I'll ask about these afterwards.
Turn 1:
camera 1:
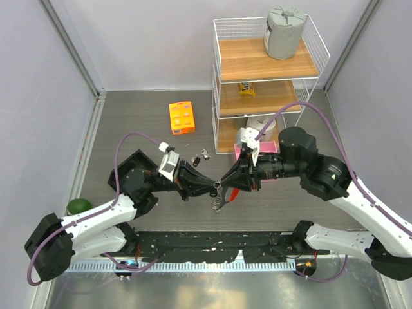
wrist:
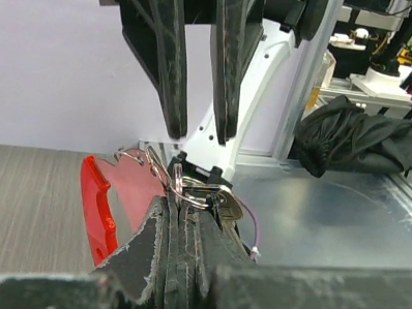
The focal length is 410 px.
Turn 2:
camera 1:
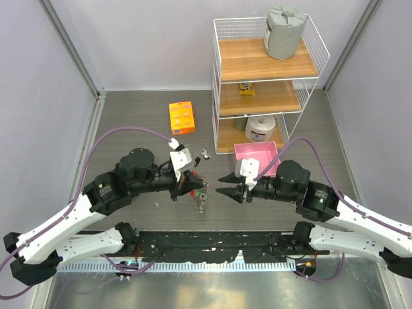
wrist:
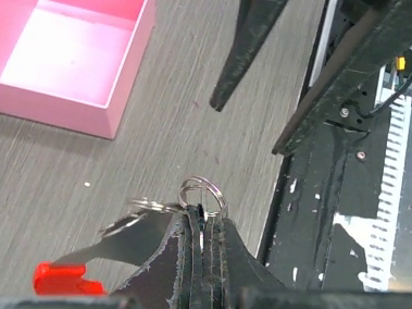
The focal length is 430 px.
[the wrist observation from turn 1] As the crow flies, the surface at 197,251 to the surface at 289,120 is 76.5 centimetres.
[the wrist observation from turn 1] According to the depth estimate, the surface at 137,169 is 16.2 centimetres from the camera.
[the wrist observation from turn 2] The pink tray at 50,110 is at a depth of 43.1 centimetres.
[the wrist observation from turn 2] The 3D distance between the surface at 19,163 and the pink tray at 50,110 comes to 6.8 centimetres.
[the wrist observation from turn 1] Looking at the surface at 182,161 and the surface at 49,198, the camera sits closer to the surface at 182,161.
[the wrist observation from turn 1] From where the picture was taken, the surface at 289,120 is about 83.3 centimetres away.
